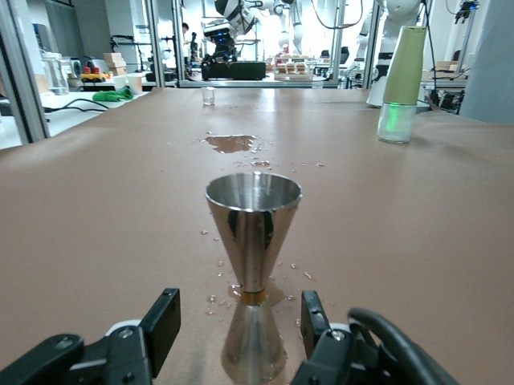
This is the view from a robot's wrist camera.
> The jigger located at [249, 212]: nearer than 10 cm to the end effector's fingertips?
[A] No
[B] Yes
[B] Yes
